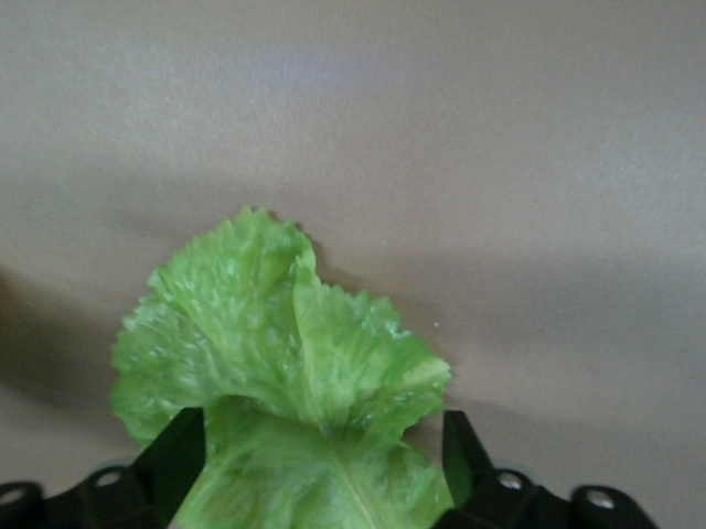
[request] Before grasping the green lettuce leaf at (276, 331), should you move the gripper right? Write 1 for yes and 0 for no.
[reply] 0
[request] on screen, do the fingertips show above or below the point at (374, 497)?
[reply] Above
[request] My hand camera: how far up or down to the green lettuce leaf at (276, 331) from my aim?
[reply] Up 0.038 metres
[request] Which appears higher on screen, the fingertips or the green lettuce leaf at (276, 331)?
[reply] The green lettuce leaf at (276, 331)
